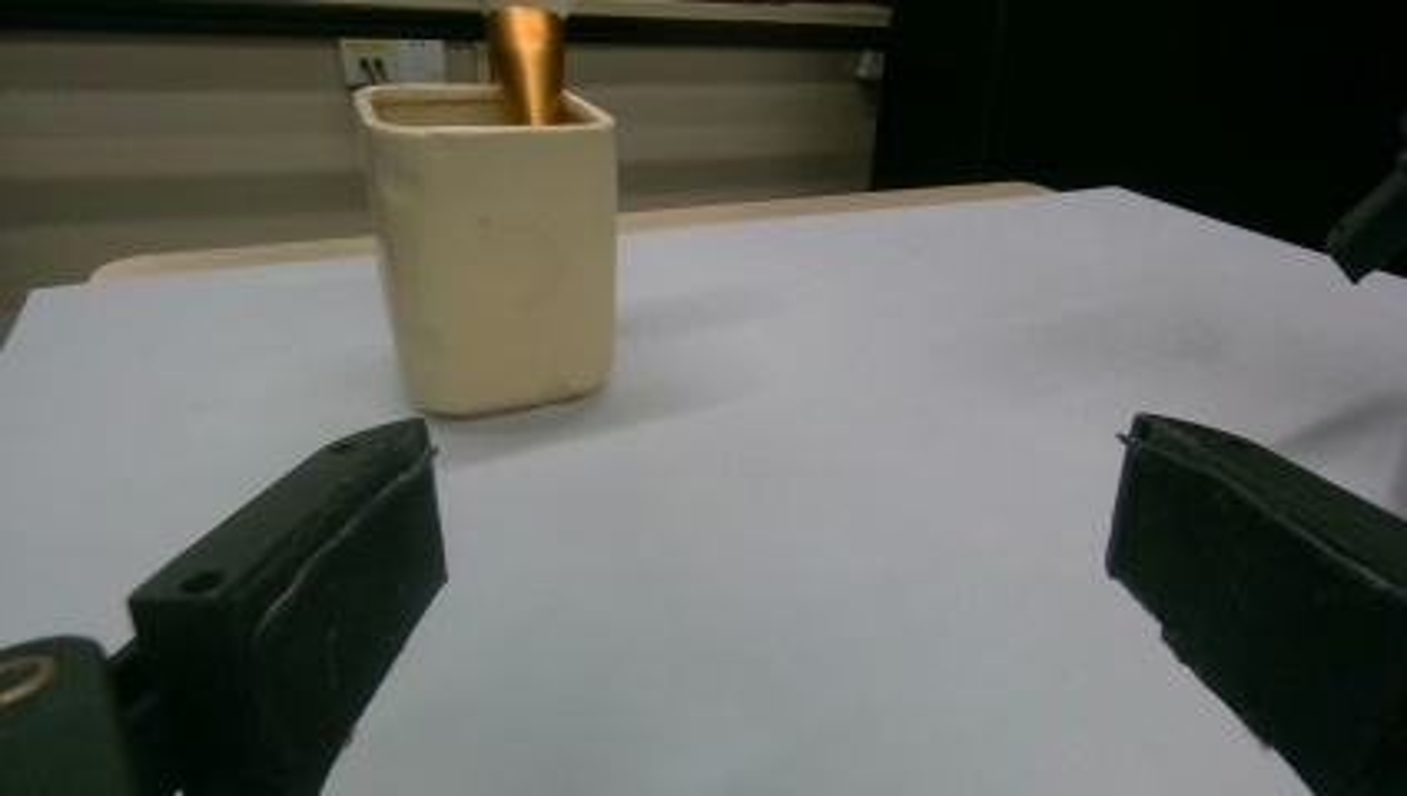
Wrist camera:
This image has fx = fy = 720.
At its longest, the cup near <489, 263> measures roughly 132 millimetres.
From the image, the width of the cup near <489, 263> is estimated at 81 millimetres.
